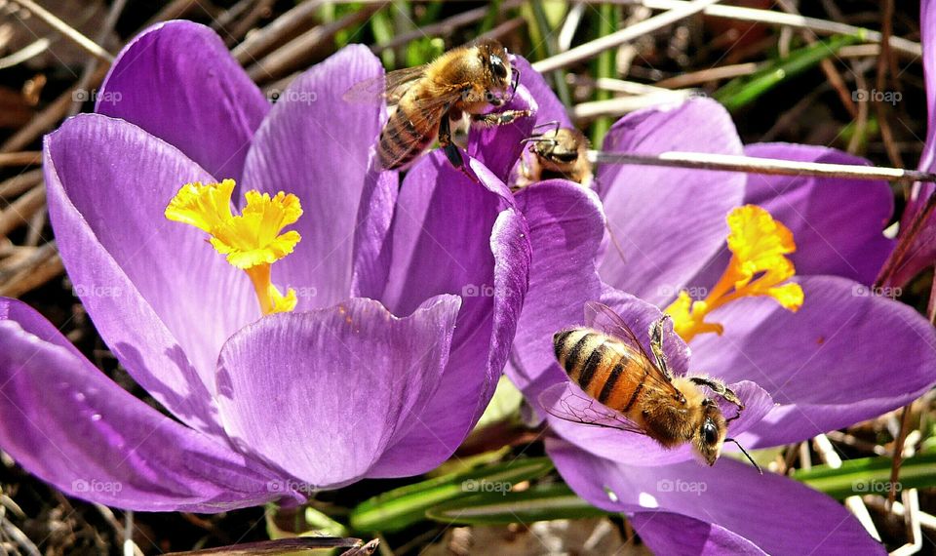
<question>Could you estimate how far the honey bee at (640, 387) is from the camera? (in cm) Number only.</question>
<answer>9.6</answer>
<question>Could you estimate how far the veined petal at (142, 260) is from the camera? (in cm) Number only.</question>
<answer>10.1</answer>
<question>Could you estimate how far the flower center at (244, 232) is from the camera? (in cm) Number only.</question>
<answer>10.1</answer>
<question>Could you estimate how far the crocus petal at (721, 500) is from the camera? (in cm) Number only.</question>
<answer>10.6</answer>
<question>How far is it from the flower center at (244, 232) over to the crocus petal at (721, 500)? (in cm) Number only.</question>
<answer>3.9</answer>
